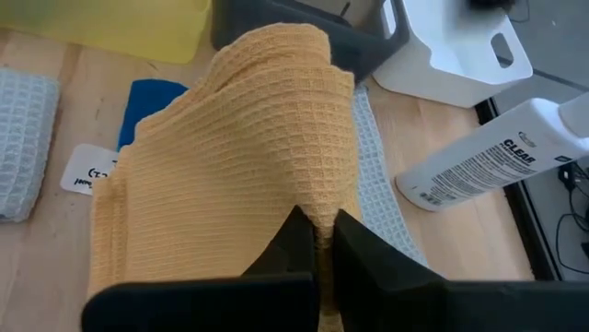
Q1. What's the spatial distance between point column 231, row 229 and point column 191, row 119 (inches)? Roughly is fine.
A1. Best guess: 2 inches.

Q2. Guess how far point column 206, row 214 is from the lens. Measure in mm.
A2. It's 134 millimeters away.

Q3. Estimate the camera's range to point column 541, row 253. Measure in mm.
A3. 345 millimeters from the camera.

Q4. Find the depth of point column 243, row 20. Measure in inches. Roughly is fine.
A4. I'd estimate 10 inches.

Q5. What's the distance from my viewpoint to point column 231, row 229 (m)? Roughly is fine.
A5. Approximately 0.13 meters.

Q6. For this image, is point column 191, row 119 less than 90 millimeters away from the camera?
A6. No

